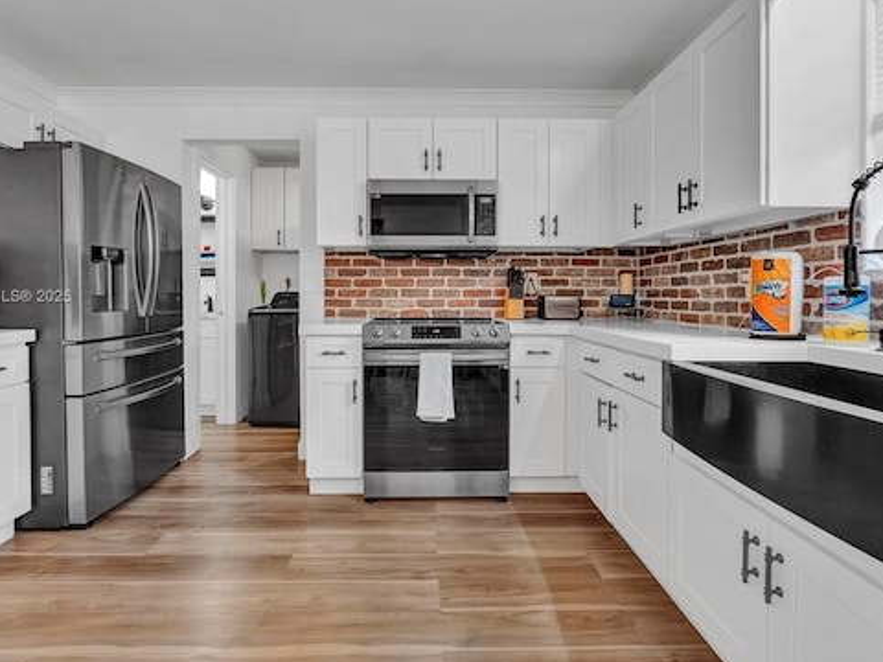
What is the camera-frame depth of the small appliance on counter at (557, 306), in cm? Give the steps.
Opposite edges: (538, 307), (581, 308)
Real size parallel to the image plane ≈ 26.8 cm
Size in pixels = sqrt((581 - 538)^2 + (308 - 307)^2) = 43 px
Focal length ≈ 600 px
Distance = focal length * real size / size in pixels = 600 * 26.8 / 43 = 374.0 cm
